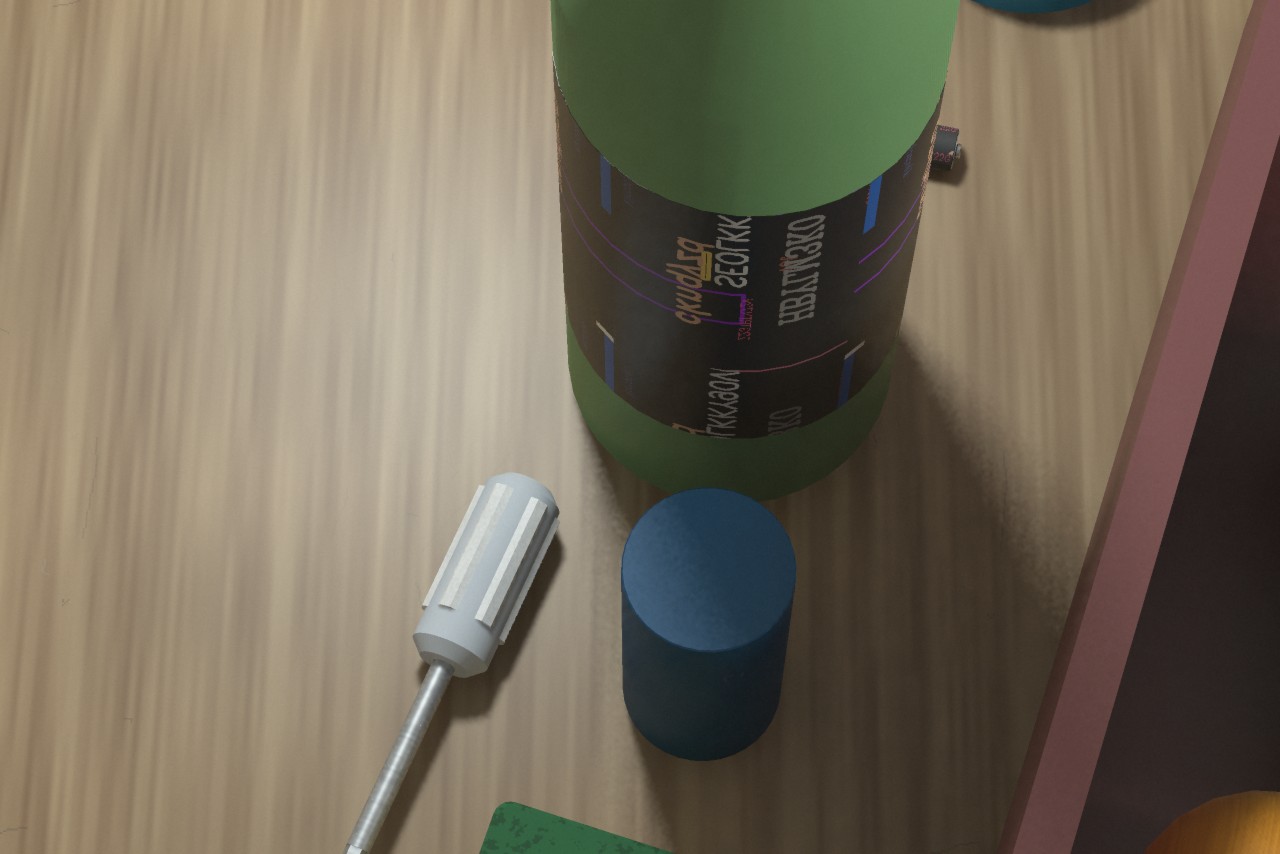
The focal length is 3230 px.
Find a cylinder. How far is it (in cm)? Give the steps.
Position in the image: (705, 622)
Endpoints: (622, 624), (789, 624)
Apparent span = 789 - 622 = 167 px
Real span ~ 3.4 cm
Depth = focal length * real span / apparent span = 3230 * 3.4 / 167 = 65.8 cm
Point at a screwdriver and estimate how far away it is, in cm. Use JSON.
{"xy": [467, 615], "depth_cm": 71.2}
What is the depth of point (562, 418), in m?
0.750
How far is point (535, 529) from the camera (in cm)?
72.1
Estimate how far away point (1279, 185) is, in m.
0.770
